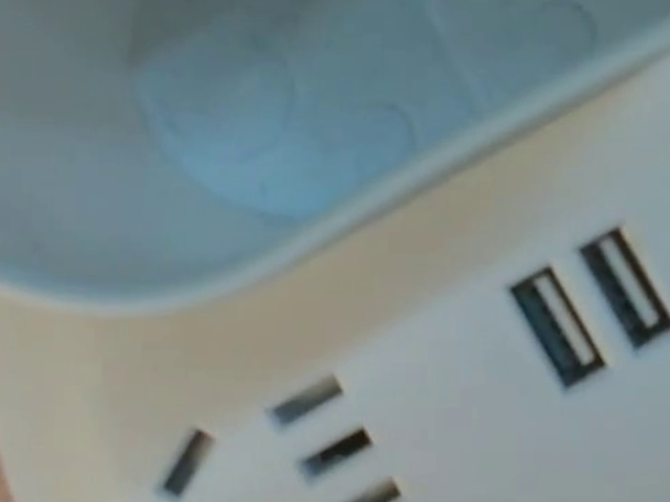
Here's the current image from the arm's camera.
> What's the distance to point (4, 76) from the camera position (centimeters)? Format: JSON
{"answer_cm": 10.2}
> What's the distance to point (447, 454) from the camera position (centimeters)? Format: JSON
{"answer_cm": 12.8}
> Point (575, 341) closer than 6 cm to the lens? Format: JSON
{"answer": false}
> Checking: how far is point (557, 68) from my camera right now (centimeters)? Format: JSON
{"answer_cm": 13.1}
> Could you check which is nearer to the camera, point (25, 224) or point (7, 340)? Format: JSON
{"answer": "point (25, 224)"}
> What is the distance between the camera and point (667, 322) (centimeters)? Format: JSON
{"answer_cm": 12.3}
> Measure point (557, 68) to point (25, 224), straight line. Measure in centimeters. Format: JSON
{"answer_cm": 6.4}
